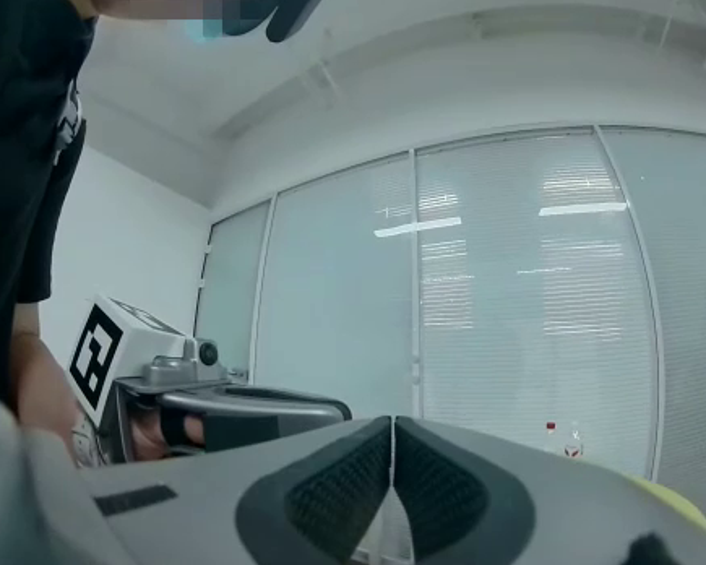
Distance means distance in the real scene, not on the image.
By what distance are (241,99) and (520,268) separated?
112.92 inches

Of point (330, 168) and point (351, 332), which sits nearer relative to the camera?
point (351, 332)

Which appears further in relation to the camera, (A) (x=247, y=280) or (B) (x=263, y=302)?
(A) (x=247, y=280)

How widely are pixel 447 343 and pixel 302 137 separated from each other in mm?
2050

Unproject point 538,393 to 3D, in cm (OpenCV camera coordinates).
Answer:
(77.9, 47.5, 80.3)

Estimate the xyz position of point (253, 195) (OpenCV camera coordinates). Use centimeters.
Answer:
(-90.4, -78.4, 214.2)

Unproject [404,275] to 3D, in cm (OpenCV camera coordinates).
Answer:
(26.4, -3.9, 123.2)

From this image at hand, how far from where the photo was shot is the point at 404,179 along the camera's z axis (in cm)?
138.8

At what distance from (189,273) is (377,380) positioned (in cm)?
210.5

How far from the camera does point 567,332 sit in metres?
0.804

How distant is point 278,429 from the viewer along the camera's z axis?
0.345 feet

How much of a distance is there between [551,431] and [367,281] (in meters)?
1.092

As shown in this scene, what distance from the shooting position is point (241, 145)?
2640 millimetres

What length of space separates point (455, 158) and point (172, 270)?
8.230 feet

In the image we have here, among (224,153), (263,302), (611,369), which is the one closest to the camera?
(611,369)

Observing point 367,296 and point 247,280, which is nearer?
point 367,296

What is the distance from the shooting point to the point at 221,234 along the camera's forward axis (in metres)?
2.287

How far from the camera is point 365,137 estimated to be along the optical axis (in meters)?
1.636

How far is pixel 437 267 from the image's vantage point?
1171mm

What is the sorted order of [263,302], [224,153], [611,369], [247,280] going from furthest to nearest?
[224,153]
[247,280]
[263,302]
[611,369]

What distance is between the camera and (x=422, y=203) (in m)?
1.295

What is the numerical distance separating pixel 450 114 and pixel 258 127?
7.219 ft

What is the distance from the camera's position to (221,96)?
6.854 feet
